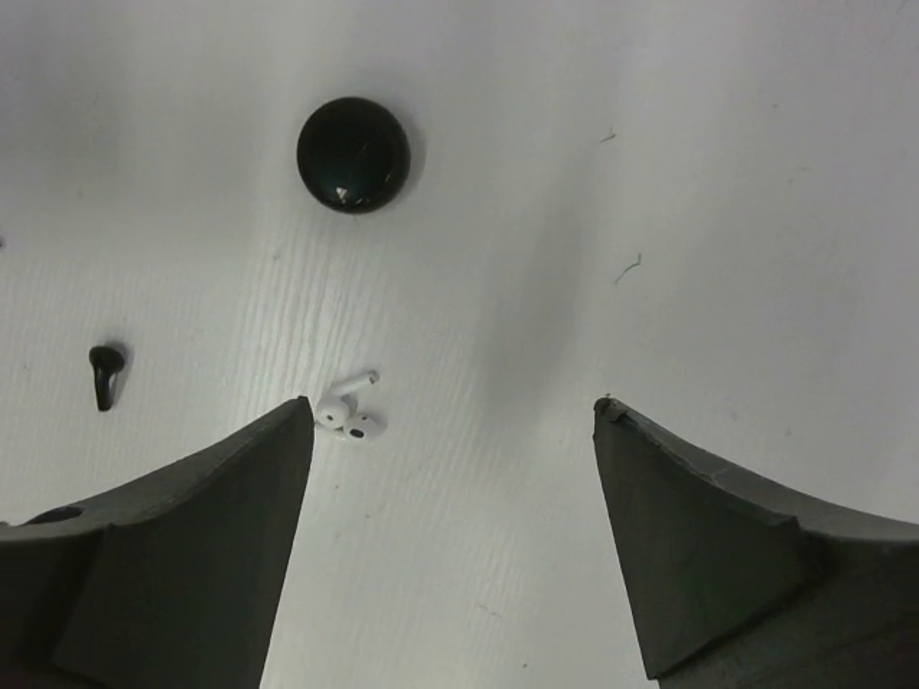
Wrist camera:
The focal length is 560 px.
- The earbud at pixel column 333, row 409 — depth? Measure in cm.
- 26.6 centimetres.
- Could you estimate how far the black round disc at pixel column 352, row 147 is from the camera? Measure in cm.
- 23.4 centimetres.
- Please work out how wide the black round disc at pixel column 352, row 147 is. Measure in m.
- 0.048 metres.
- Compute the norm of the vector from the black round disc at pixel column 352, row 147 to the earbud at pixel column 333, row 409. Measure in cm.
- 11.9 centimetres.
